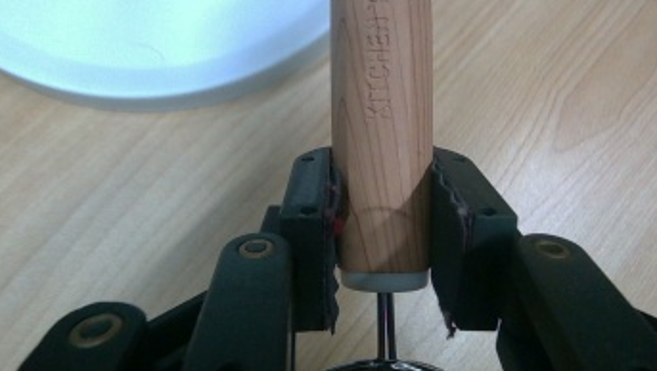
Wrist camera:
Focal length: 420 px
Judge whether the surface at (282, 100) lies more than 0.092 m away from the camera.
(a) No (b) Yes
b
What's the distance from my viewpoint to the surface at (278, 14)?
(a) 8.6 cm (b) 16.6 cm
b
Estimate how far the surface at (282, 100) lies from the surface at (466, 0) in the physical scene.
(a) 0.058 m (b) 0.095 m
b
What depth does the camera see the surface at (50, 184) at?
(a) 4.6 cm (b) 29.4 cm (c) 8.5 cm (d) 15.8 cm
d
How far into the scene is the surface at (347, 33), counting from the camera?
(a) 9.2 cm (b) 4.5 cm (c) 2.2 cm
a
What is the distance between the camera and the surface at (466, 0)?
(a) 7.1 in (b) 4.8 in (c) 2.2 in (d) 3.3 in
a
